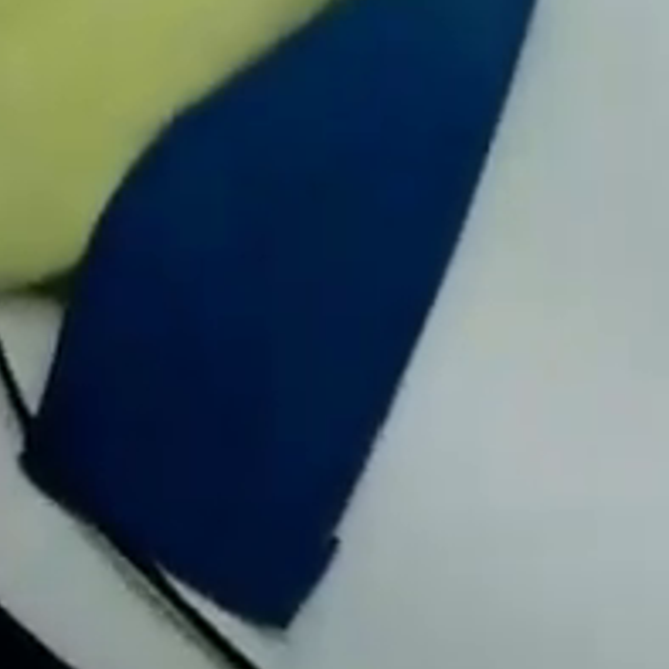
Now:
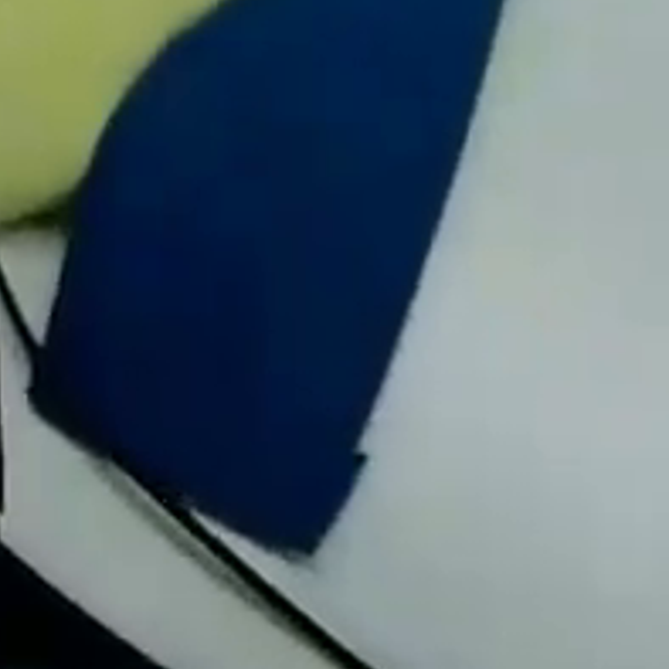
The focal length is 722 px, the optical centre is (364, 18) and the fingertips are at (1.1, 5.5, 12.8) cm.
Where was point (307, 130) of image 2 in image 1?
[307, 216]
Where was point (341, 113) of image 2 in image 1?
[341, 200]
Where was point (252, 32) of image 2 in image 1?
[260, 104]
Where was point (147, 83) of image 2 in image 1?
[150, 158]
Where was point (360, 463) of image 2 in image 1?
[336, 546]
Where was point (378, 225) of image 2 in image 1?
[371, 311]
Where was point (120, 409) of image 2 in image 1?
[109, 479]
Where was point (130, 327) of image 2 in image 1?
[122, 405]
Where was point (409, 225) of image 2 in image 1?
[402, 306]
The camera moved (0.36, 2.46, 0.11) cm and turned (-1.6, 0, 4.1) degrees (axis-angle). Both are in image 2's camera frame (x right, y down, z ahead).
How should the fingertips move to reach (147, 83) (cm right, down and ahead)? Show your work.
Same point in image 1: (150, 158)
Lens distortion: too large to triangulate
Estimated depth ≈ 23.6 cm
Right of the camera ≈ -7.3 cm
Down from the camera ≈ 2.2 cm
From the fingertips = (right, down, depth) − fingertips = (-7.3, 2.2, 23.6) − (1.1, 5.5, 12.8) = (-8.4, -3.3, 10.8) cm
Would the fingertips close on that exact spot? no
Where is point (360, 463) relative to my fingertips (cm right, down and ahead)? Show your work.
Same point in image 1: (336, 546)
Lens distortion: too large to triangulate
Estimated depth ≈ 16.4 cm
Right of the camera ≈ -0.1 cm
Down from the camera ≈ 11.7 cm
From the fingertips = (right, down, depth) − fingertips = (-0.1, 11.7, 16.4) − (1.1, 5.5, 12.8) = (-1.2, 6.2, 3.6) cm
Would the fingertips close on that exact spot? no
